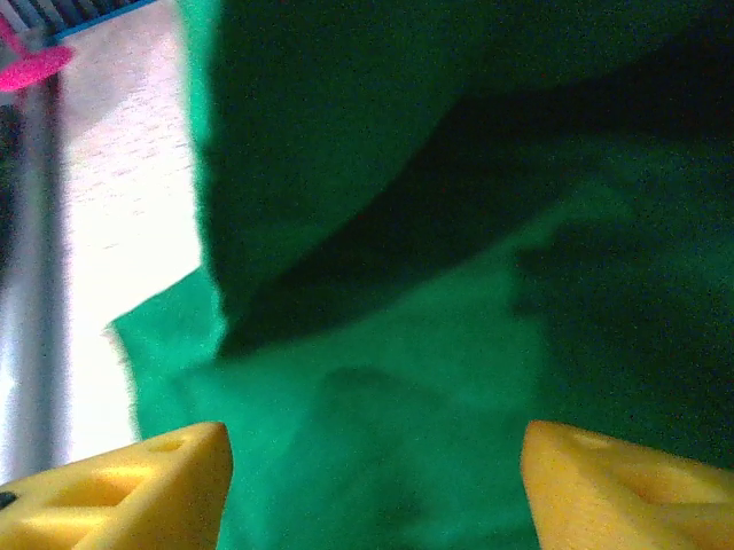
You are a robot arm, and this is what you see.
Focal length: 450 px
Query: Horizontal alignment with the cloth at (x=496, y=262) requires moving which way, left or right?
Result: Right for the cloth at (x=496, y=262).
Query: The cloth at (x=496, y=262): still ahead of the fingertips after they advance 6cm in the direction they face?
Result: Yes.
